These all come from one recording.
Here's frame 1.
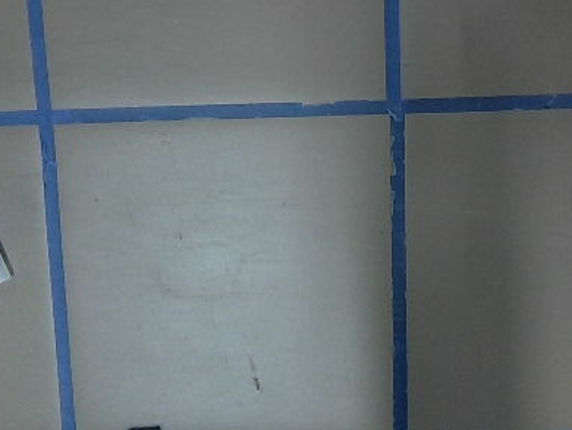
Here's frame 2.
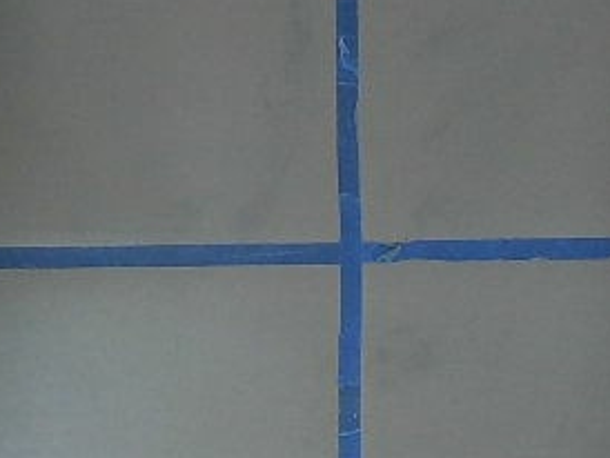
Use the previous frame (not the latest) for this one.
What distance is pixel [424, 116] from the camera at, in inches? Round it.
18

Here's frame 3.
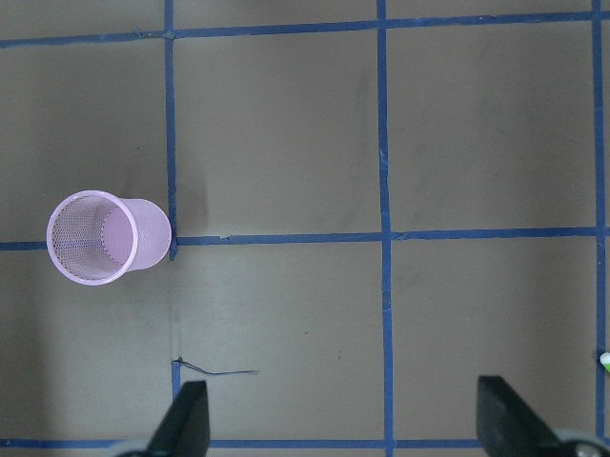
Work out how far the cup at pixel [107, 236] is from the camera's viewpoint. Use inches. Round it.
20

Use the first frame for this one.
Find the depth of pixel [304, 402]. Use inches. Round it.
20

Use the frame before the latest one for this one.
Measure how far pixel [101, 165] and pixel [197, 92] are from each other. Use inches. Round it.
2

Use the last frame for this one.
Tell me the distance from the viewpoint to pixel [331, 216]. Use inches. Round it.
20

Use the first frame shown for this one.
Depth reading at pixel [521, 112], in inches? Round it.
18

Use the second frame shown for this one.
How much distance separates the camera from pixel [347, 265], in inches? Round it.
19

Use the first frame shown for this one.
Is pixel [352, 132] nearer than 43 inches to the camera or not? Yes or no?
yes

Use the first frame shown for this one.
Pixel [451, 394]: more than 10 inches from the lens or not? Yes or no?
yes

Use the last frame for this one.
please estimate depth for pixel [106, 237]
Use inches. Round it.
20

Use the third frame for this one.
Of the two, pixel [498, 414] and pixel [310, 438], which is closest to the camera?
pixel [498, 414]

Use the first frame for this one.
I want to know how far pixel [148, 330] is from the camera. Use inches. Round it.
20

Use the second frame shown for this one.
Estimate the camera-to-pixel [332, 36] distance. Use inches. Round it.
19

